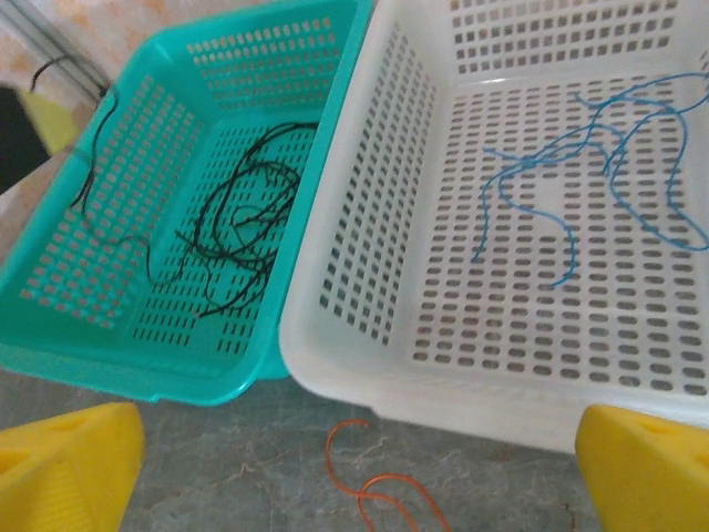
lateral move to align with the white basket at (400, 327) (centimeters): right 2.9
fingers to the teal basket at (84, 318) forward along the gripper's axis (centimeters): 25.2
gripper lateral delta to the teal basket at (84, 318) (centimeters): left 24.3
the white basket at (400, 327) depth estimate (centimeters): 31.2
